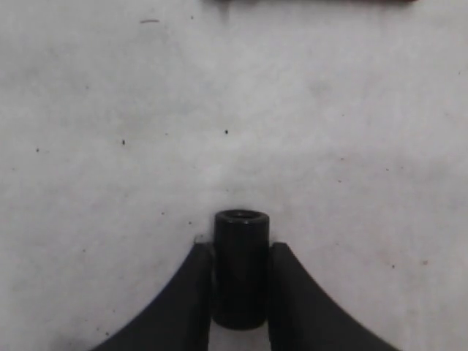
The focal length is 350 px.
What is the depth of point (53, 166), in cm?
11.4
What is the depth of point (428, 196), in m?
0.131
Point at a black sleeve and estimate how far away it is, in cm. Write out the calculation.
Position in the image: (240, 267)
Edges: (238, 330), (241, 209)
Span in the image = √((241 - 238)² + (330 - 209)²) = 121 px
Physical span ≈ 3.6 cm
Depth = focal length × physical span / span in the image = 350 × 3.6 / 121 = 10.4 cm
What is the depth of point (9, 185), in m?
0.112
